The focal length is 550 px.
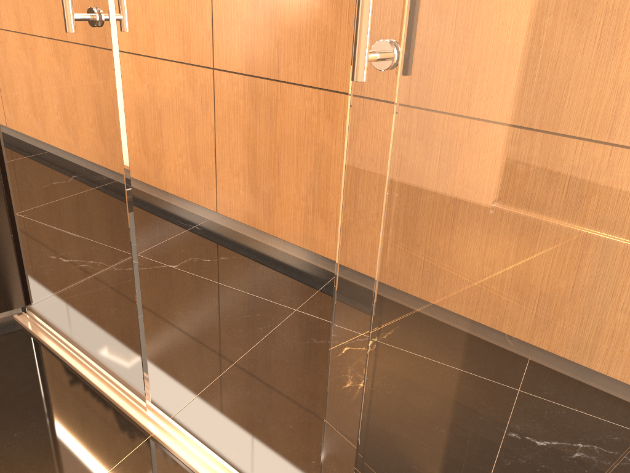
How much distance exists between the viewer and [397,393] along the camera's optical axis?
1.03 meters

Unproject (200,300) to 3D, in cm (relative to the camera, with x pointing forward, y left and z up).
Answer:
(255, 53, -30)

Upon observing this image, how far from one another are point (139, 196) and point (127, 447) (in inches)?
90.4

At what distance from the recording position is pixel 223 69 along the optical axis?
2887 millimetres

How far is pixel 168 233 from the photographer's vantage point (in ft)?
10.5

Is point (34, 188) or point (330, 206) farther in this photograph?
point (330, 206)

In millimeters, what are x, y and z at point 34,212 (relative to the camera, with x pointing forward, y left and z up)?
(1971, 1012, 86)

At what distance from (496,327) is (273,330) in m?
1.59

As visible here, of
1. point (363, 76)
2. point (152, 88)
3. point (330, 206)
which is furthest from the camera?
point (152, 88)

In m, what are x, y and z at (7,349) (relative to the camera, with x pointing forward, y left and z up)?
(2.14, 1.20, -0.44)

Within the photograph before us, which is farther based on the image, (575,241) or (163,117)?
(163,117)

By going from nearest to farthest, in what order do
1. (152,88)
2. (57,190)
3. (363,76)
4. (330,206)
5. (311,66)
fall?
(363,76)
(57,190)
(311,66)
(330,206)
(152,88)

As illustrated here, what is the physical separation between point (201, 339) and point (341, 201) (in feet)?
4.69

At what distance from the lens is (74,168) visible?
5.51 ft

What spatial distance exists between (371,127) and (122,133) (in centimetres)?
81

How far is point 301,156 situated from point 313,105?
270 millimetres

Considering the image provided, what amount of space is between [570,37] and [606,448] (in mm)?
579

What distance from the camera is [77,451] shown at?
170 centimetres

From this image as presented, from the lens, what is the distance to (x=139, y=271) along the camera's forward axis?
2764 millimetres

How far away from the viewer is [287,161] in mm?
2769

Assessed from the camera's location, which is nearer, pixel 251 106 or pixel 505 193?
pixel 505 193

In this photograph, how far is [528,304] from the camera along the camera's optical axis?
811 mm

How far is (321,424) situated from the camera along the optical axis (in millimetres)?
1857
